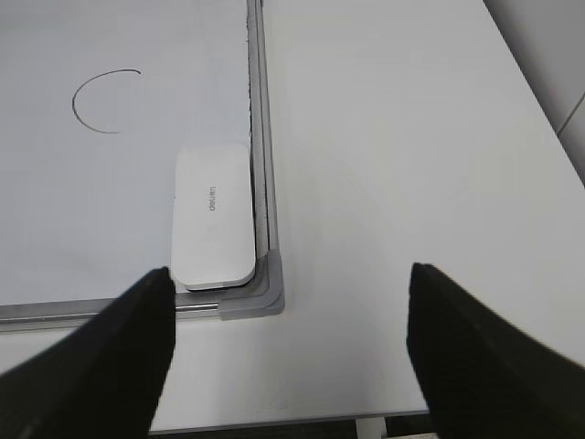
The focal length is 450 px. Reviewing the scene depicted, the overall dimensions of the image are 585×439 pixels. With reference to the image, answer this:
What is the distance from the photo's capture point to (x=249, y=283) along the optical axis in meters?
0.327

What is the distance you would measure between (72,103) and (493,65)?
1.441ft

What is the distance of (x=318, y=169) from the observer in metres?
0.406

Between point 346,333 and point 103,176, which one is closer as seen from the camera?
point 346,333

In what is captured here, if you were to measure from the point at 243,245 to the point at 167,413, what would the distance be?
11.9 cm

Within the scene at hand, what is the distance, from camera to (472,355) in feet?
0.272

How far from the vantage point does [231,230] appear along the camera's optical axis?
0.331 meters

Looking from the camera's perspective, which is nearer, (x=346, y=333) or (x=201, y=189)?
(x=346, y=333)

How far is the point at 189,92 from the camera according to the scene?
458mm

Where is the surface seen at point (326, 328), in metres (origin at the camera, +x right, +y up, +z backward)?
(0.023, -0.090, -0.322)

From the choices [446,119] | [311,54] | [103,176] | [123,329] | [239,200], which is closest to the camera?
[123,329]

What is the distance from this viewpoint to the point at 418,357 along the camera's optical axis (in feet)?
0.365

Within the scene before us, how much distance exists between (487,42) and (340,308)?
0.365 metres

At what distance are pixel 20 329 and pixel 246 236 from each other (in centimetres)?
17.1

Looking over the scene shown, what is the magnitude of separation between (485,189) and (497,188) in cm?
1.0

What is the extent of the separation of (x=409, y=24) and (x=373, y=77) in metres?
0.107

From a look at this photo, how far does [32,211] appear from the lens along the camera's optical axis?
0.376 meters

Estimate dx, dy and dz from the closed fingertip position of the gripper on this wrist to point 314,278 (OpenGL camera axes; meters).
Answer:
(0.017, -0.033, -0.224)

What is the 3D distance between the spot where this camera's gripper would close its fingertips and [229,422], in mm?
208

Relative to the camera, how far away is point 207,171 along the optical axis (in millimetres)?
369

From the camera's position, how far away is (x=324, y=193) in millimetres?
390

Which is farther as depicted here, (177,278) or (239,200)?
(239,200)

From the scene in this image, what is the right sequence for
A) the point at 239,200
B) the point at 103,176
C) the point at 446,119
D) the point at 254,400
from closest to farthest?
the point at 254,400 < the point at 239,200 < the point at 103,176 < the point at 446,119

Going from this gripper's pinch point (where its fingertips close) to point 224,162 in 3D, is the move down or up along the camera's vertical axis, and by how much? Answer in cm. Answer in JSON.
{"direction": "up", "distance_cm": 5.9}

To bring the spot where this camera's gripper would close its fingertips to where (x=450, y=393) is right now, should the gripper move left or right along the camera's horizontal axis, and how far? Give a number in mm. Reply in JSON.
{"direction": "right", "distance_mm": 33}

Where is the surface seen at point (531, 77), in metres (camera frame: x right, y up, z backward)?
(0.258, 0.137, -0.493)

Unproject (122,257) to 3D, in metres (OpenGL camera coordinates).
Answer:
(-0.133, -0.042, -0.349)
